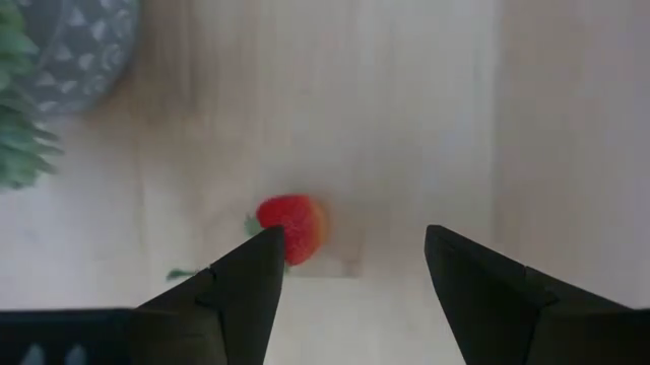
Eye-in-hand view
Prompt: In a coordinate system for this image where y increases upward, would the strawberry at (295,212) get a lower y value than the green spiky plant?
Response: Yes.

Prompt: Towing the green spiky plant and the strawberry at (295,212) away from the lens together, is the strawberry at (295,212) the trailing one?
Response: No.

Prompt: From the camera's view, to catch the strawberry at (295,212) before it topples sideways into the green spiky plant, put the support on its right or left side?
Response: Left.

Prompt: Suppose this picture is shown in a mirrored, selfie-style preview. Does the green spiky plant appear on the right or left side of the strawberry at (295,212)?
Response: Right.

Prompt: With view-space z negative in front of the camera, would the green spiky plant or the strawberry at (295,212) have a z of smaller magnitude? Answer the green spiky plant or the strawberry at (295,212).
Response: The green spiky plant.

